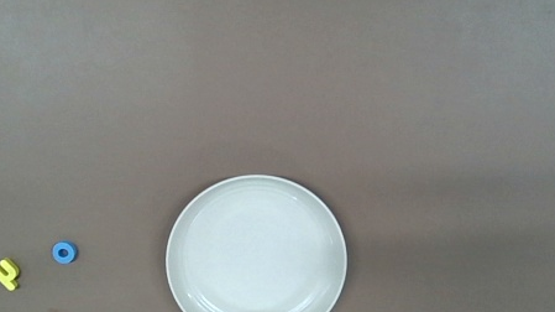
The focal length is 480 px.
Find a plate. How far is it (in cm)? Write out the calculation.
Position in the image: (255, 249)
Endpoints: (166, 260), (346, 260)
Size in the image = 346 - 166 = 180 px
True size ~ 19.9 cm
Distance from the camera = focal length * true size / size in the image = 480 * 19.9 / 180 = 53.1 cm
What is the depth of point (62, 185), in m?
0.54
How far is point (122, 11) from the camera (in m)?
0.50
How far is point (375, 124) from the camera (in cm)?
52.2
